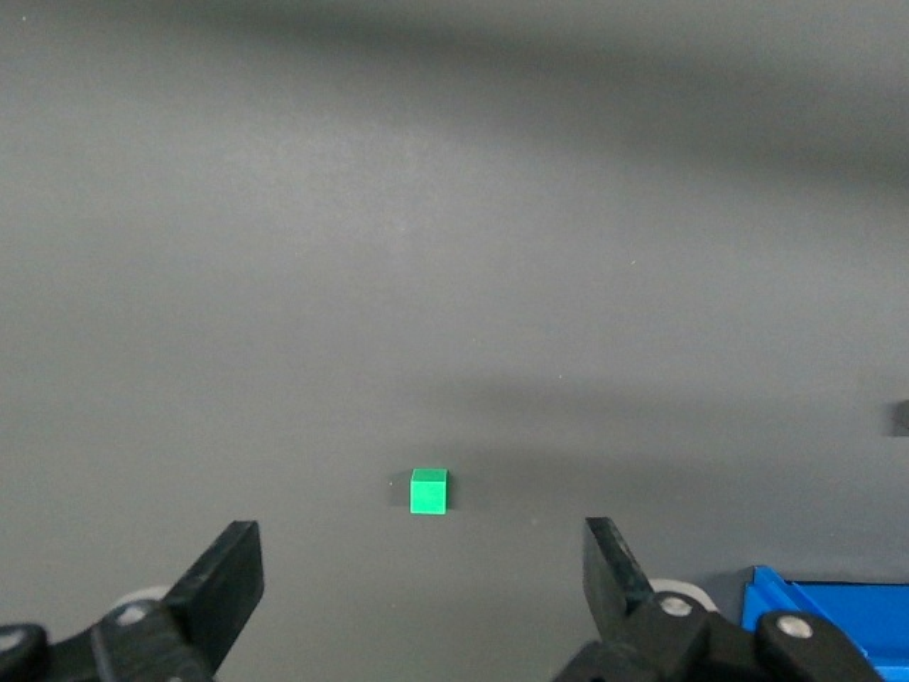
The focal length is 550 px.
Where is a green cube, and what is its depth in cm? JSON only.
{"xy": [428, 482], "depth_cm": 56.5}
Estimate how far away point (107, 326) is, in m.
0.570
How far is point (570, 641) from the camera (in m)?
0.616
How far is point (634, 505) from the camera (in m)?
0.592
